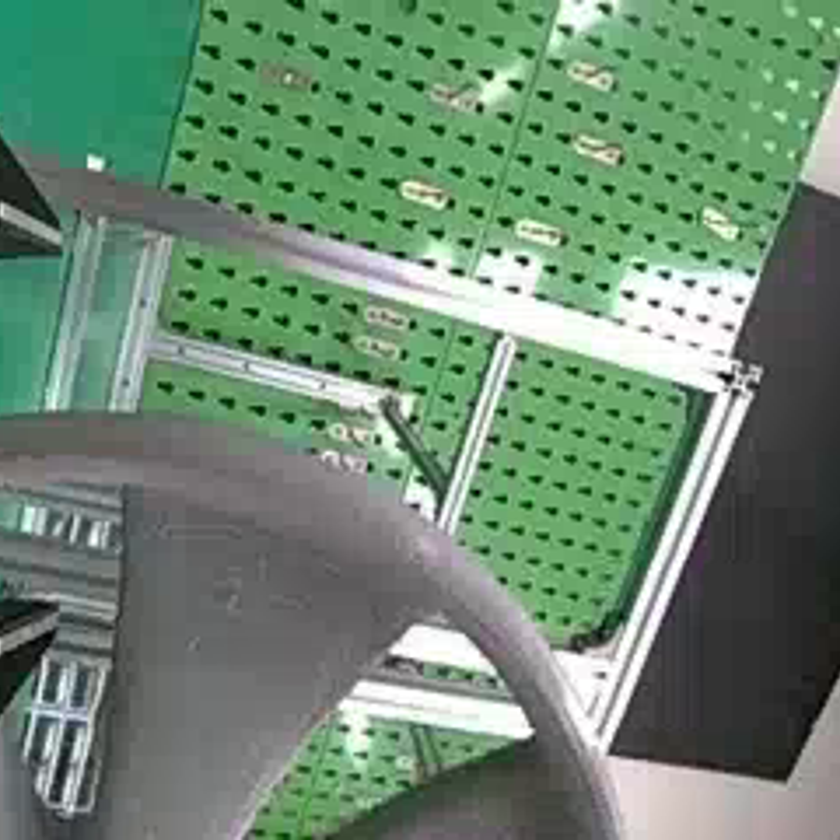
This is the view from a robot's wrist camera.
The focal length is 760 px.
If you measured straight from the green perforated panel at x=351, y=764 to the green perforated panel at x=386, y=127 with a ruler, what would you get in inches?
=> roughly 44.6 in
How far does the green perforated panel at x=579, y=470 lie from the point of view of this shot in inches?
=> roughly 52.9 in
